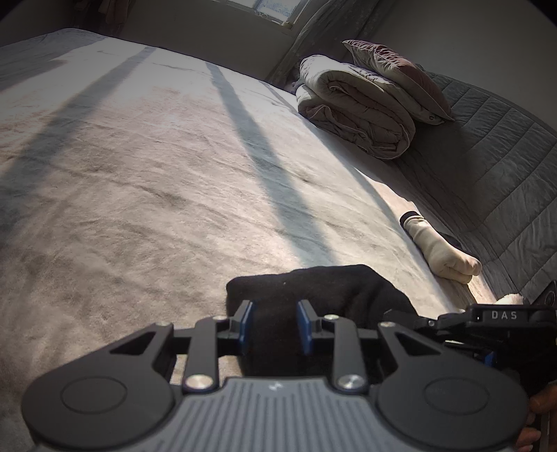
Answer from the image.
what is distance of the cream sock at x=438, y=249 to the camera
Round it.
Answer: About 45cm.
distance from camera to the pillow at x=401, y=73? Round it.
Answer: About 77cm.
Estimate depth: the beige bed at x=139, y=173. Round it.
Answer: About 26cm.
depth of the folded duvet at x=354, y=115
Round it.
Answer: About 91cm.
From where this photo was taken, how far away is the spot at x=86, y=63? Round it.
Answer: About 46cm.
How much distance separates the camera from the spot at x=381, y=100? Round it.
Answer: About 87cm.
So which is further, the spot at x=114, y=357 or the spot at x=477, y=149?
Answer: The spot at x=477, y=149.
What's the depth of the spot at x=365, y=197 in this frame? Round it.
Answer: About 55cm.
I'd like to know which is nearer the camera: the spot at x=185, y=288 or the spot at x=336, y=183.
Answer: The spot at x=185, y=288.
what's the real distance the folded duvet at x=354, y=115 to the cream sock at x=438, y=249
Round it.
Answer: About 70cm.
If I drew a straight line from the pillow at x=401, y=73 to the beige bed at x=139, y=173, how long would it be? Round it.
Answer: About 101cm.
